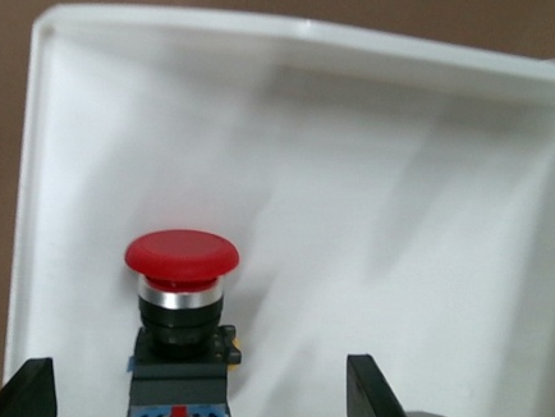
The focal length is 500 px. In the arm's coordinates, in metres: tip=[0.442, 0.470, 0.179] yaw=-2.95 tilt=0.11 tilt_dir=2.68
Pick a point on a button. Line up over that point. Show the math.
Button: at (183, 324)
Where the gripper would land: (200, 365)
Gap right in the image ≈ -0.006 m
Gap up in the image ≈ 0.013 m
Image right, in the arm's axes = (cos(yaw), sin(yaw)) = (cos(-2.95), sin(-2.95)) = (-0.982, -0.190)
Image up, in the arm's axes = (-sin(yaw), cos(yaw)) = (0.190, -0.982)
Move = gap right × image right + gap up × image up = -0.006 × (-0.982, -0.190) + 0.013 × (0.190, -0.982) = (0.008, -0.012) m
New position = tip + move = (0.442, 0.470) + (0.008, -0.012) = (0.450, 0.458) m
Distance to move = √(0.008² + (-0.012)²) = 0.014 m
Lined up before the move (within 0.02 m)? 0.014 < 0.02, so yes
